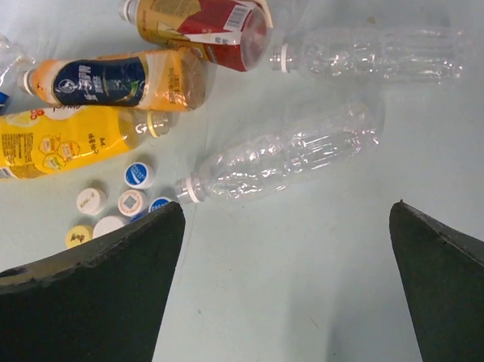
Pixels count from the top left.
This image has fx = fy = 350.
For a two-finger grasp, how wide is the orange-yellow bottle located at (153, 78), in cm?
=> 5.3
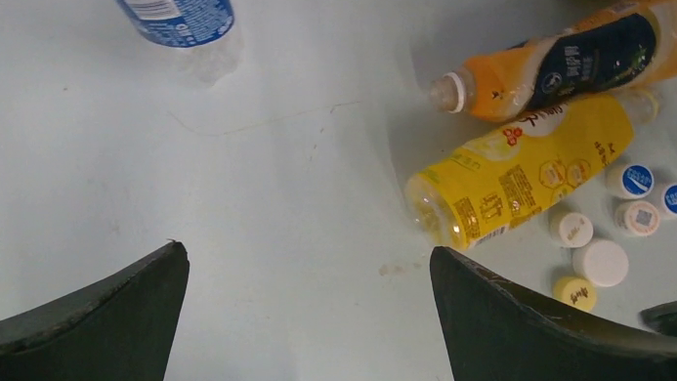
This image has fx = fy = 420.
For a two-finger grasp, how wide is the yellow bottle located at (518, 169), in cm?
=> 6.7
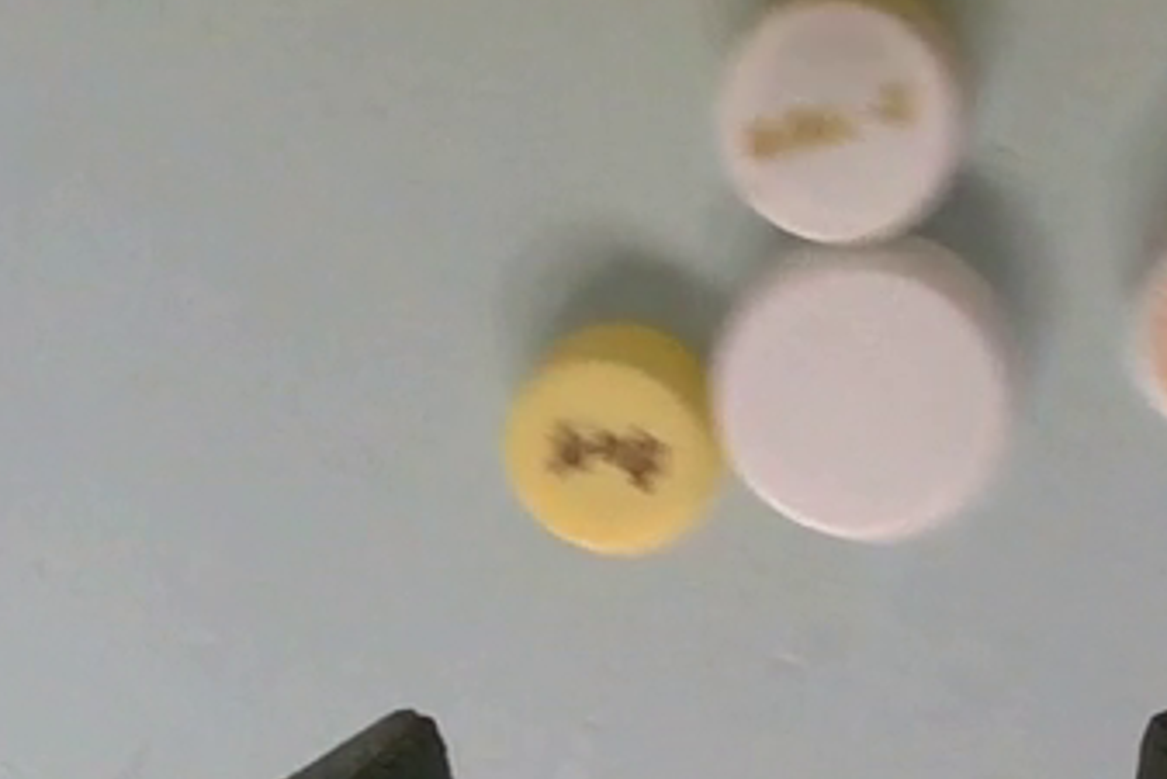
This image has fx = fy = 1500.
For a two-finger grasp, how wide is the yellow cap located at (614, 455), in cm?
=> 2.8
